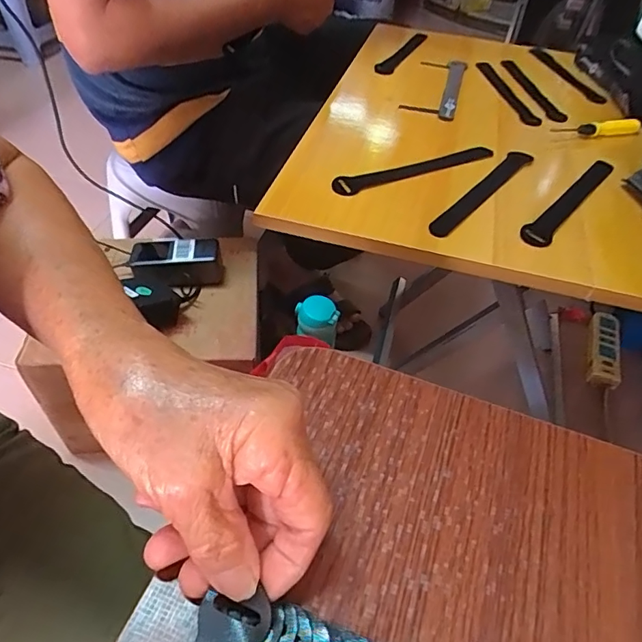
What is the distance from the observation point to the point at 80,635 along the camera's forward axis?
9.89 inches

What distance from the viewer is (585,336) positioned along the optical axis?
41.38 inches

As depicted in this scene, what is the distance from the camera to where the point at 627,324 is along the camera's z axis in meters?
1.046

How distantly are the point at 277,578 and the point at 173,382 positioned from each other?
0.289 ft

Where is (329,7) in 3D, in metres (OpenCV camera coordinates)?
(0.012, -0.457, 0.705)

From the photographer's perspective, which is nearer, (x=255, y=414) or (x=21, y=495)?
(x=255, y=414)

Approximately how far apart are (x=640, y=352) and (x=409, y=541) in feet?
3.437

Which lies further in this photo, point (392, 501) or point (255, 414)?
point (392, 501)

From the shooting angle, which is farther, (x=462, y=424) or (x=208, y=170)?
(x=208, y=170)

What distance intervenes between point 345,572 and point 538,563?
0.088 metres

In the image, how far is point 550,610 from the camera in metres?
0.206

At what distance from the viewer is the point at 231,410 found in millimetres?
168

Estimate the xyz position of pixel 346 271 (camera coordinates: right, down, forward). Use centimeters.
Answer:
(6.0, -11.6, 113.4)

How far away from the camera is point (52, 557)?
0.922ft

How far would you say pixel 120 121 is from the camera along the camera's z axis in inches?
29.29

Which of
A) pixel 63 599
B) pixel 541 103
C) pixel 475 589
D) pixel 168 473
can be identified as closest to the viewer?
pixel 168 473

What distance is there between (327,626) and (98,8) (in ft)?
2.129

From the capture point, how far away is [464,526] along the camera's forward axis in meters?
0.230

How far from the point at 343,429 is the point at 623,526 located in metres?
0.143

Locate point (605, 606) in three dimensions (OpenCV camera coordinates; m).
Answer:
(0.124, 0.124, 0.210)

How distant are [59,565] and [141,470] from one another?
0.168 m

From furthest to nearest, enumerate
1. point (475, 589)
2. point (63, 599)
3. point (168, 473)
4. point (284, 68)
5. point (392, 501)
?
point (284, 68)
point (63, 599)
point (392, 501)
point (475, 589)
point (168, 473)

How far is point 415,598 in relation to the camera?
0.206 metres
